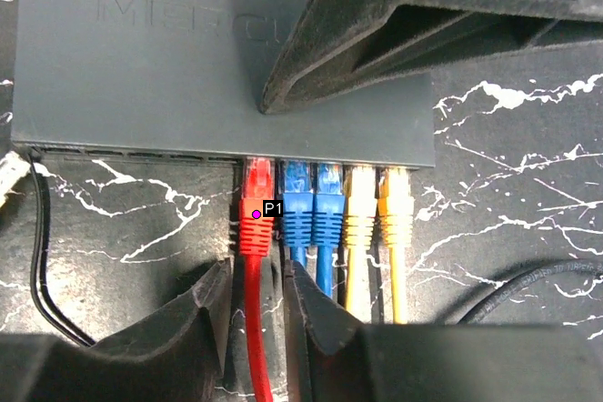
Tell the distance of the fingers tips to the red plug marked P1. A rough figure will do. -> roughly 0.02m
